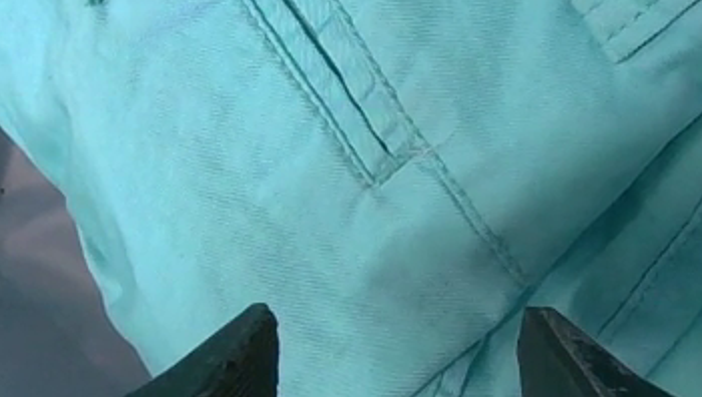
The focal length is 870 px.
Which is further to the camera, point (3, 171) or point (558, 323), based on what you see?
point (3, 171)

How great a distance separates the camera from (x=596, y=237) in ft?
0.494

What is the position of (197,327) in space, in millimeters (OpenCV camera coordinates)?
(-34, 29, 194)

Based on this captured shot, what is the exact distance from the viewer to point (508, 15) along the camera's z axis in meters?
0.141

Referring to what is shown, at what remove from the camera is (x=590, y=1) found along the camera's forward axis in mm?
132

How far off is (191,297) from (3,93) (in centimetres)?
8.7

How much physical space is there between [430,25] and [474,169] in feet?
0.086

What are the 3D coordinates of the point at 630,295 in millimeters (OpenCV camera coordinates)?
(50, 17, 151)

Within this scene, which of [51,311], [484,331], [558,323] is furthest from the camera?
[51,311]

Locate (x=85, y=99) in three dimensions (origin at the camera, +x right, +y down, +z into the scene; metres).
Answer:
(-0.057, -0.021, 0.193)

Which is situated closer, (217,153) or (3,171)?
(217,153)

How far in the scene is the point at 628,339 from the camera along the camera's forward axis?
0.155 m

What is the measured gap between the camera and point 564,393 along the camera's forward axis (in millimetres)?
108

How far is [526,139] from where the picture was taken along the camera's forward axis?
0.145 m

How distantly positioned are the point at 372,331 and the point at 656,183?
0.063 m

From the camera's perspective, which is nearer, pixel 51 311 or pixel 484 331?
pixel 484 331

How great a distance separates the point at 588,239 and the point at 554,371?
42 millimetres

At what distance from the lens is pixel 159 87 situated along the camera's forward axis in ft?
0.596

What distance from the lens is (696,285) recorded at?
0.146m

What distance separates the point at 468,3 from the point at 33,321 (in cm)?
24.2

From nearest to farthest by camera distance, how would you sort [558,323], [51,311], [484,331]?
[558,323] → [484,331] → [51,311]

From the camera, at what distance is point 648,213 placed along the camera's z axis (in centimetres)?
14.4
